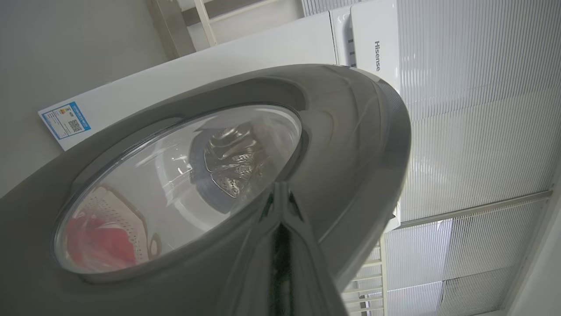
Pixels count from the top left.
Checking: how far is the spot at pixel (72,139) from the white panel @ (382,26), in meters? Use a full sentence. Measured point to point, the spot at pixel (72,139) and the white panel @ (382,26) are 0.69 m apart.
Now find how far the spot at pixel (432,102) is from the spot at pixel (494,229). Answer in meters. Use a full sentence. The actual distance between the spot at pixel (494,229) and the spot at pixel (432,102) is close to 1.32 m.
Quick one: depth of the white panel @ (382,26), in meters? Tell me briefly. The depth of the white panel @ (382,26) is 0.37 m.
Which sits in front relative to the camera, the spot at pixel (479,220) or the spot at pixel (72,139)? Use a full sentence. In the depth comparison of the spot at pixel (479,220) and the spot at pixel (72,139), the closer one is the spot at pixel (72,139).
